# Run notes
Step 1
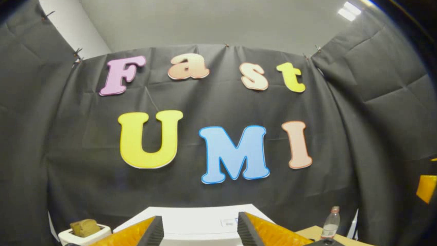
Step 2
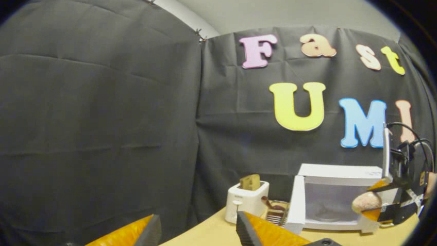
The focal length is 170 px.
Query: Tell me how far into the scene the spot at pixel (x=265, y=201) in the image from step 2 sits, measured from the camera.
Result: The depth of the spot at pixel (x=265, y=201) in the image from step 2 is 50.5 centimetres.
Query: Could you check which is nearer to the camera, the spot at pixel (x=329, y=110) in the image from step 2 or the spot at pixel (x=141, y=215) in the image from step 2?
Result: Measured from the camera, the closer of the spot at pixel (x=329, y=110) in the image from step 2 and the spot at pixel (x=141, y=215) in the image from step 2 is the spot at pixel (x=141, y=215) in the image from step 2.
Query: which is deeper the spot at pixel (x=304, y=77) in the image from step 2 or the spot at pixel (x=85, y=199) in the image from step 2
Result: Checking the spot at pixel (x=304, y=77) in the image from step 2 against the spot at pixel (x=85, y=199) in the image from step 2, the farther from the camera turns out to be the spot at pixel (x=304, y=77) in the image from step 2.
